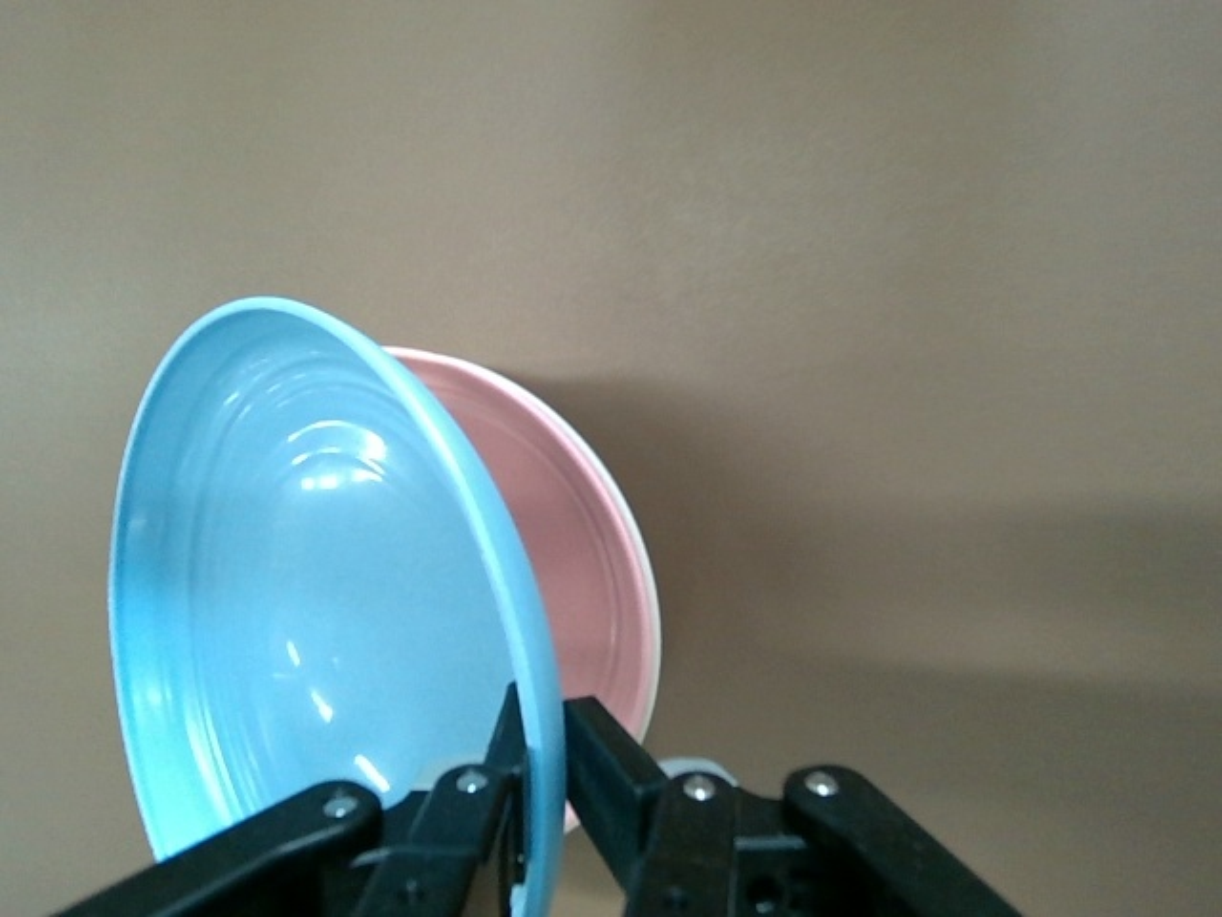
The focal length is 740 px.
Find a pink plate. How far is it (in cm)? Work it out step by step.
Pixel: (596, 545)
Opposite edges: (476, 366), (652, 709)
Apparent span = √((652 − 476)² + (709 − 366)²) = 386 px
True span ≈ 13.5 cm
Depth = focal length × true span ÷ apparent span = 740 × 13.5 ÷ 386 = 25.9 cm
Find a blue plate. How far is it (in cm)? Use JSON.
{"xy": [308, 574], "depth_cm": 20.3}
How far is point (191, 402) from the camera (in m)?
0.202
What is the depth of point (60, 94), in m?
0.358
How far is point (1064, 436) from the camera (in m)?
0.221
